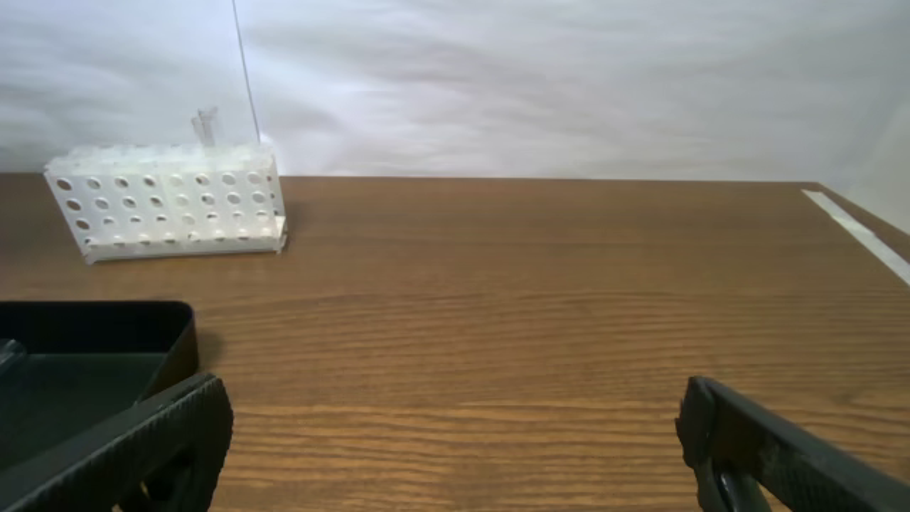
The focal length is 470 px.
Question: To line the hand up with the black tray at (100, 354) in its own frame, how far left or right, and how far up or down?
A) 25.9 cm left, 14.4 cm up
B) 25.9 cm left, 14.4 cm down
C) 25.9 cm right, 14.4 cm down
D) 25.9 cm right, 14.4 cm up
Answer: B)

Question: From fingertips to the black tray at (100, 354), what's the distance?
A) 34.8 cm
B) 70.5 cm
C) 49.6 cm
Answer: A)

